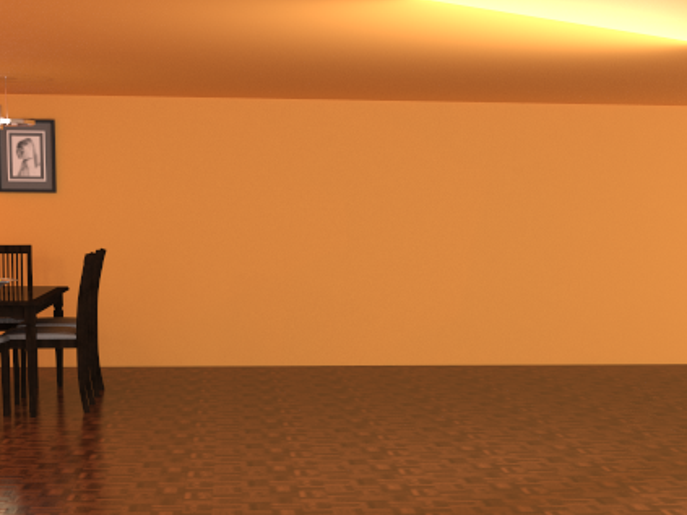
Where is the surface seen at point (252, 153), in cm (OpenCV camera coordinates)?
(-58, -66, 936)

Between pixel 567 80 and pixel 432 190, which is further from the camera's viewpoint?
pixel 432 190

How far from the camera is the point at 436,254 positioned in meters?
9.47

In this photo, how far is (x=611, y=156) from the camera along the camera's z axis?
9.54 metres

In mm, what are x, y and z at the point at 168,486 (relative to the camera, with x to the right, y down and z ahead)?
(-663, 866, 5418)

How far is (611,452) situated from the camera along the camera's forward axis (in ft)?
20.3

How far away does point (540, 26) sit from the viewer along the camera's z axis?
17.6 ft

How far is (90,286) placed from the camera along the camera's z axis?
758 cm

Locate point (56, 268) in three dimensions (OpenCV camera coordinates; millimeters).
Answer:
(-1827, 80, 9291)

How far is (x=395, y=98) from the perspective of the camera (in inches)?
361

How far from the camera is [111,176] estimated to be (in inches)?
366

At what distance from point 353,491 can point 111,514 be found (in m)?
0.92

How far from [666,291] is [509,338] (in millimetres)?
1114

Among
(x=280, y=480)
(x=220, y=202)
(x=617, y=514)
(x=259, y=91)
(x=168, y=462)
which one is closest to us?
(x=617, y=514)

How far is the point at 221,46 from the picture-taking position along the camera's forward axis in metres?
6.19

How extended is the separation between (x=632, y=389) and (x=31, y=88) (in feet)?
13.0

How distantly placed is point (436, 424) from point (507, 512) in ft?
6.53

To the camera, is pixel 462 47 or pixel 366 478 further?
pixel 462 47

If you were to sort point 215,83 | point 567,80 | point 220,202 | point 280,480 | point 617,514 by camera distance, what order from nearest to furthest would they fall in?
point 617,514, point 280,480, point 567,80, point 215,83, point 220,202

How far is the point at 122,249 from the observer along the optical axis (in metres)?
9.32

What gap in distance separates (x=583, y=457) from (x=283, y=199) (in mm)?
3808

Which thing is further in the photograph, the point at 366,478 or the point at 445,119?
the point at 445,119

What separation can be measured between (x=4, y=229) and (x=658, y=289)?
4281 mm
